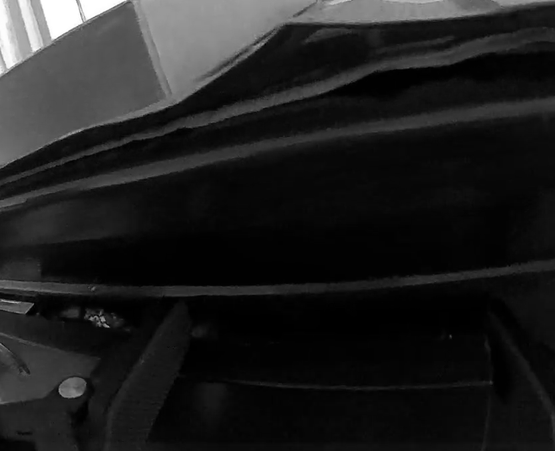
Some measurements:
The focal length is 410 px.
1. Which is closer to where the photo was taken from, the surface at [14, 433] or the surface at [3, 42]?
The surface at [14, 433]
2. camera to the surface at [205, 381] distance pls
Roughly 10.4 cm
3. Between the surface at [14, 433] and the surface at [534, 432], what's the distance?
Roughly 11.0 cm
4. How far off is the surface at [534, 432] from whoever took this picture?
Roughly 6.9 cm
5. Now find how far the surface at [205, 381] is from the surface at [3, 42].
Roughly 155.9 cm
